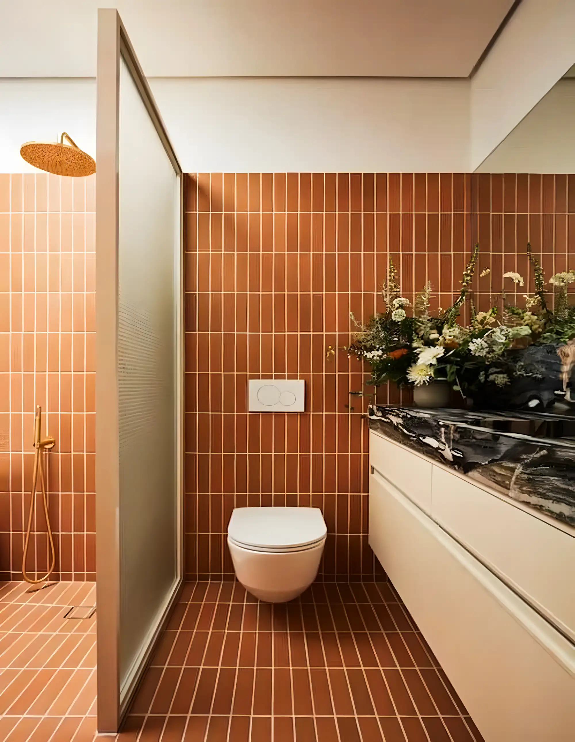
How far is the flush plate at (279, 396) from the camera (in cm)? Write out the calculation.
Endpoints: (247, 395), (305, 395)
True size ≈ 27.7 cm
Apparent size = 305 - 247 = 58 px
Focal length ≈ 470 px
Distance from the camera = focal length × true size / apparent size = 470 × 27.7 / 58 = 224.5 cm
